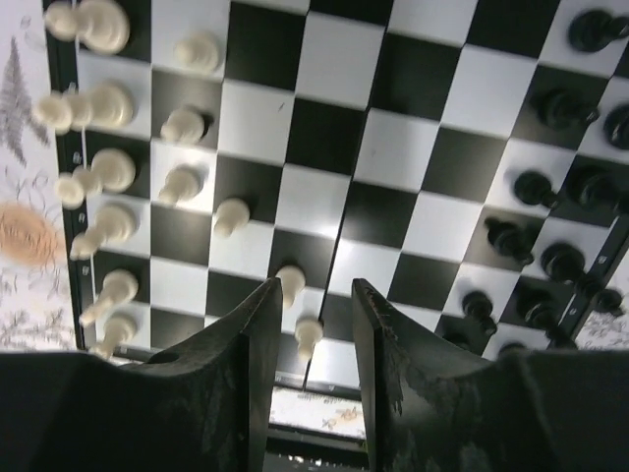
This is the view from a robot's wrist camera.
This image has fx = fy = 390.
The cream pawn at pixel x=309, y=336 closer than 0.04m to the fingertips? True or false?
False.
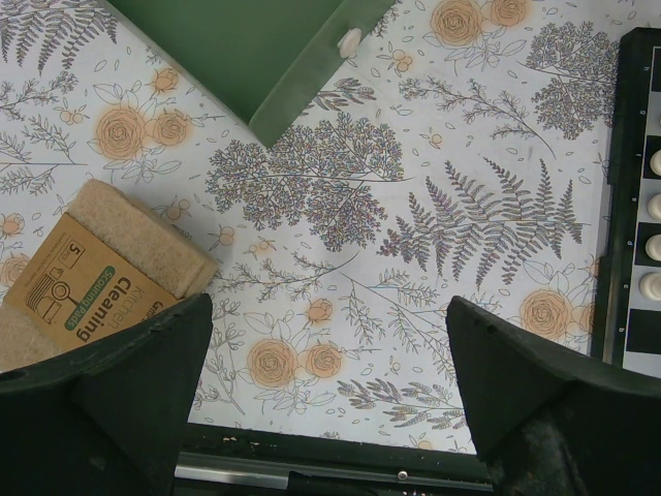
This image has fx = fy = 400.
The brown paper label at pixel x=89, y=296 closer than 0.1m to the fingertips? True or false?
False.
